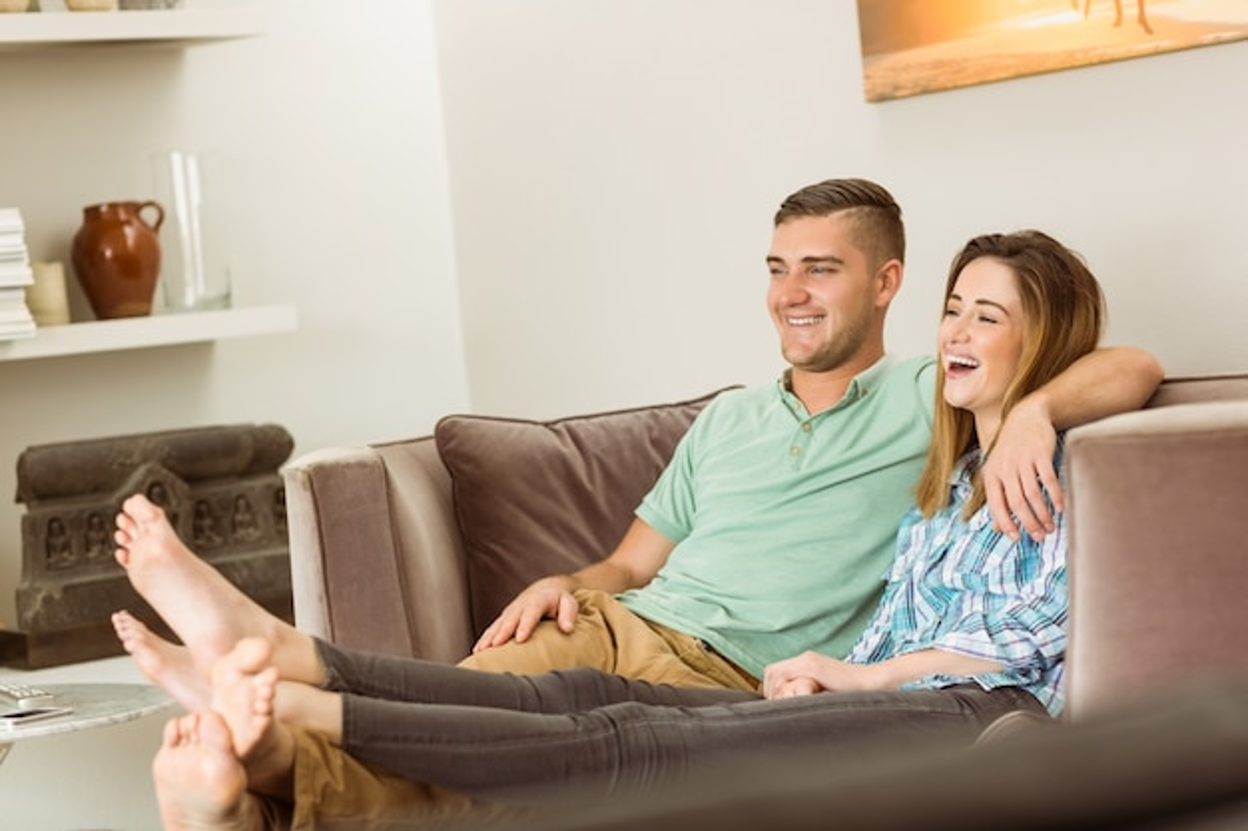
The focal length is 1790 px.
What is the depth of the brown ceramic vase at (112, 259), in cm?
377.0
